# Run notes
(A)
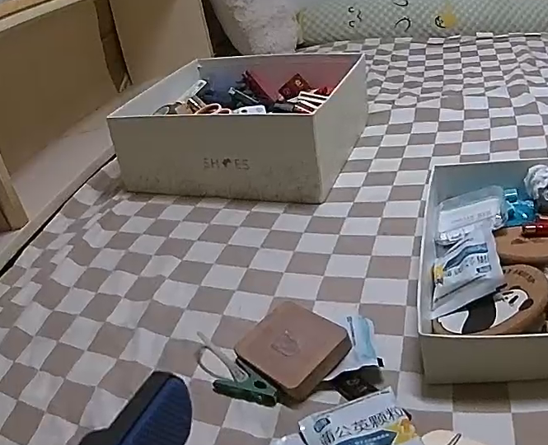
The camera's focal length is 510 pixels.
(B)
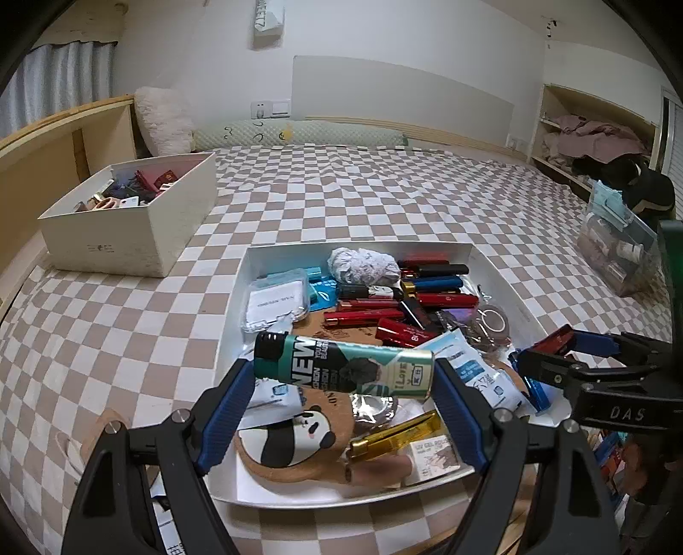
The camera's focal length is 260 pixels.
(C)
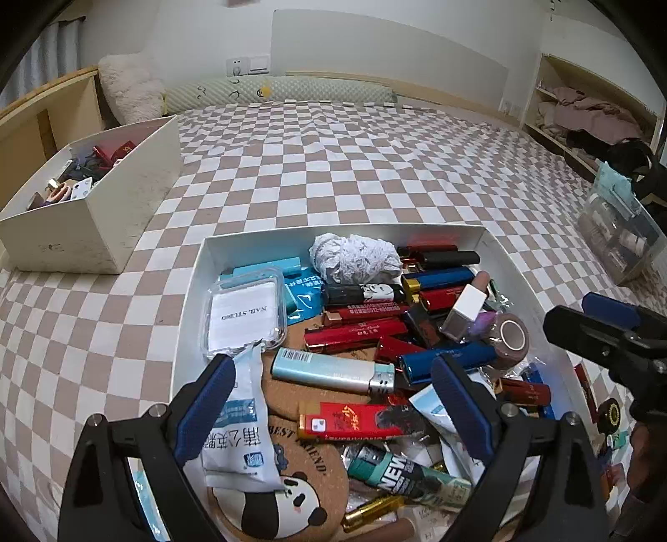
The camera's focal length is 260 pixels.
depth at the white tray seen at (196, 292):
18.9 cm.
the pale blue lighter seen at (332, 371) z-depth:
15.7 cm.
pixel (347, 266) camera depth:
21.9 cm.
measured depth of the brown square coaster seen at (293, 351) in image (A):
35.9 cm.
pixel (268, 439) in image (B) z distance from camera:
16.3 cm.
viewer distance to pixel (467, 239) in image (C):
26.8 cm.
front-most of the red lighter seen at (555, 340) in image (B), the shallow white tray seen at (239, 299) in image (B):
The red lighter.
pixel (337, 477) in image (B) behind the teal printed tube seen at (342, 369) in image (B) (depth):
3.8 cm.
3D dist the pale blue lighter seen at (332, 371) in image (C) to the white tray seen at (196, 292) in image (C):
12.5 cm.
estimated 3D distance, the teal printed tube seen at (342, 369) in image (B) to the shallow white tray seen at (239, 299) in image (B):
18.9 cm.
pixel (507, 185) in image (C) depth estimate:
46.5 cm.
